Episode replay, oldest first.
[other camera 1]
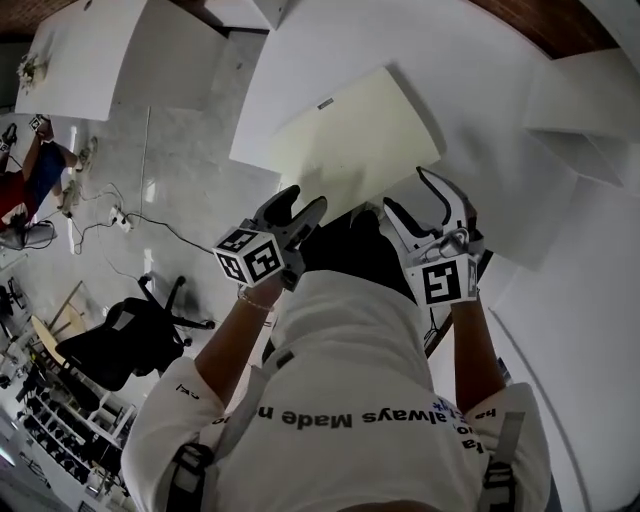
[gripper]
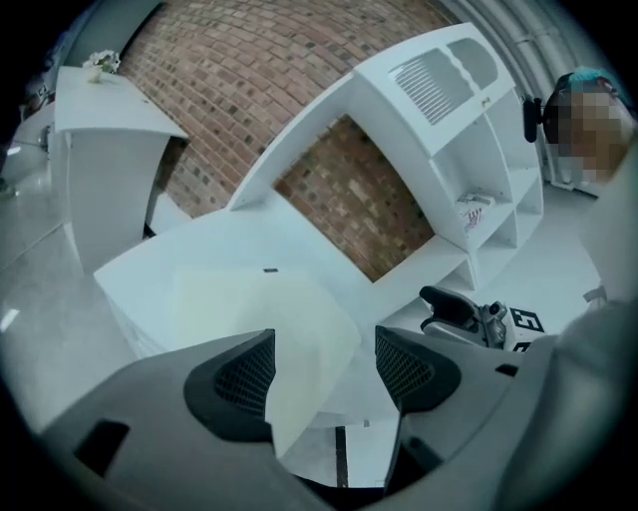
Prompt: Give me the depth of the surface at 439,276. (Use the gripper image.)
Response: 51.5 cm.

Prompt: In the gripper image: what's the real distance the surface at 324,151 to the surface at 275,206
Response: 31.5 cm.

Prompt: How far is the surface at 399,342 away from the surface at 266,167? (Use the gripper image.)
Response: 47.6 cm.

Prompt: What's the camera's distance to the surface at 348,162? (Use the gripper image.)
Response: 59.0 cm.

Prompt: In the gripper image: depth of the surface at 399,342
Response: 6.6 cm.

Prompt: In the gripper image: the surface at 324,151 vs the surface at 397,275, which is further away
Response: The surface at 397,275.

